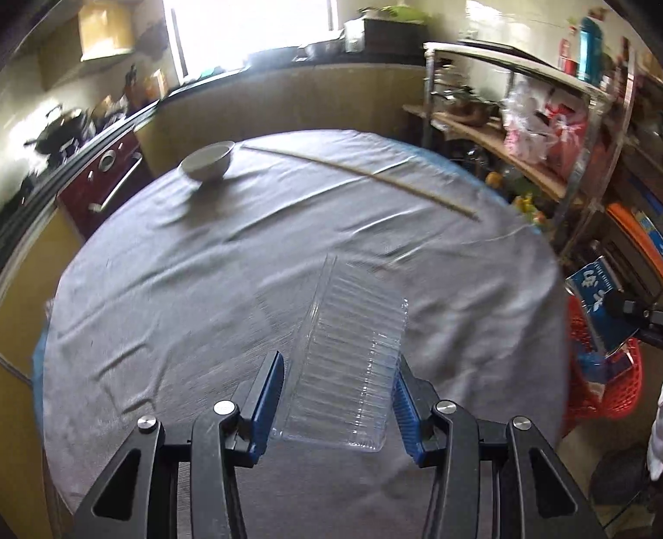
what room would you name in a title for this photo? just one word kitchen
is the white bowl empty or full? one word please empty
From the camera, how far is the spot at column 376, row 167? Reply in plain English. Estimated at 46.4 cm.
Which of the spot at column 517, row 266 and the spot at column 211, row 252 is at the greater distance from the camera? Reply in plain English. I think the spot at column 211, row 252.
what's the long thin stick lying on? it's lying on the grey cloth that covers the round table.
